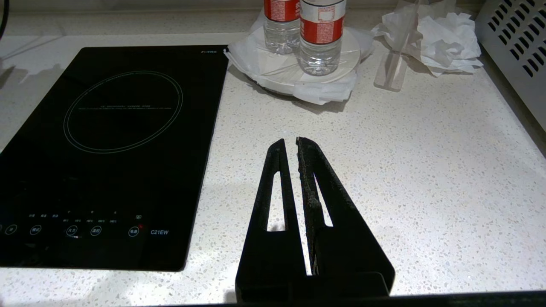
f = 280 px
Input: is the camera less than 20 cm away from pixel (x=48, y=269)
Output: nope
Input: is the camera less than 30 cm away from pixel (x=248, y=170)
Output: nope
Input: is the camera less than 20 cm away from pixel (x=392, y=197)
Output: nope
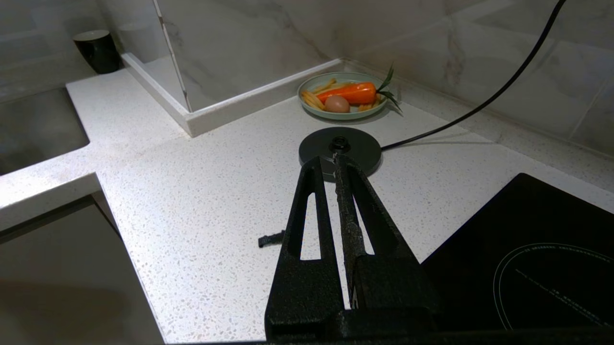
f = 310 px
Input: is the camera less than 20 cm away from pixel (x=587, y=120)
Output: nope
Input: is the camera less than 10 cm away from pixel (x=221, y=300)
Output: nope
Input: is the camera less than 50 cm away from pixel (x=248, y=247)
Output: yep
